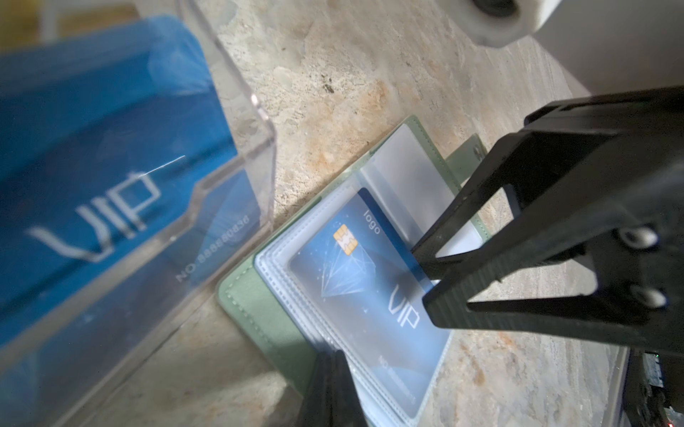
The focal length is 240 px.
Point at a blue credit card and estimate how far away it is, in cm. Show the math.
Pixel: (364, 282)
Edges: (325, 225), (431, 377)
Apparent size = sqrt((431 - 325)^2 + (377 - 225)^2) = 185 px
Physical size: about 8.5 cm
Depth = focal length * physical size / apparent size = 240 * 8.5 / 185 = 11.0 cm
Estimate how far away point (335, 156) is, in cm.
12.8
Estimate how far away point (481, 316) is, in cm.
9.4
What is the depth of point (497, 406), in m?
0.153
